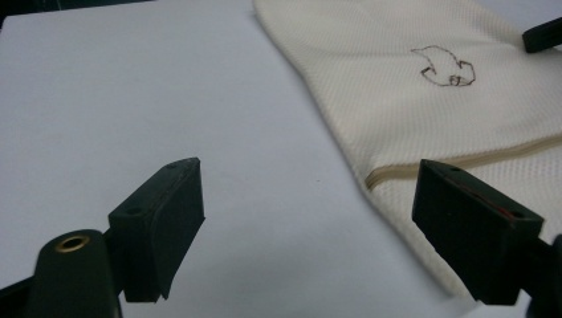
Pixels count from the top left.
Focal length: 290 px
depth of the spot at 412,69: 300 millimetres.
which nearer the spot at 455,179 or the spot at 499,134: The spot at 455,179.
d(the spot at 412,69, the spot at 455,179): 255 millimetres.
the spot at 55,232 depth from viewpoint: 182 millimetres.
